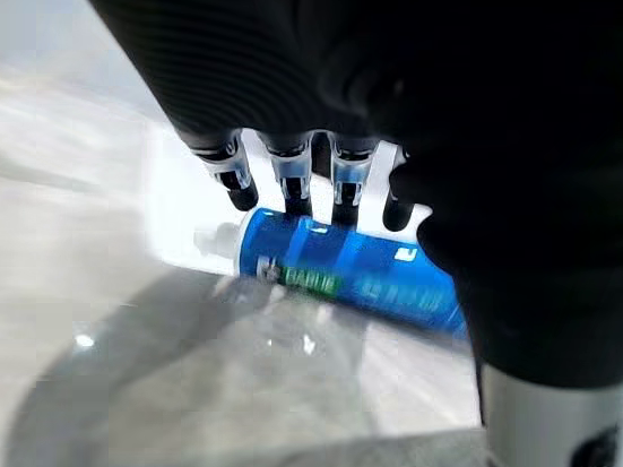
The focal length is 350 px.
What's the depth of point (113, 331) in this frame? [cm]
12
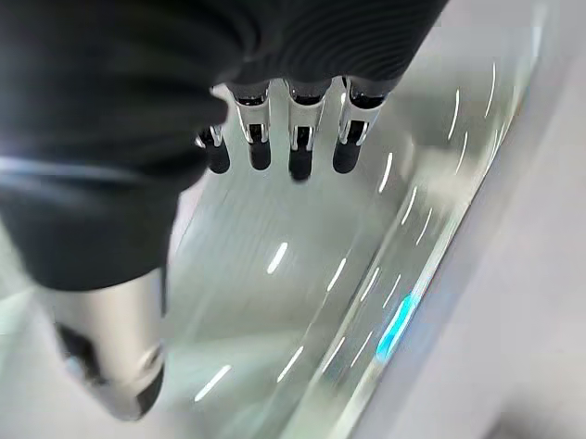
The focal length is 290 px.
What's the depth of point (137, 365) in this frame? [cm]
10
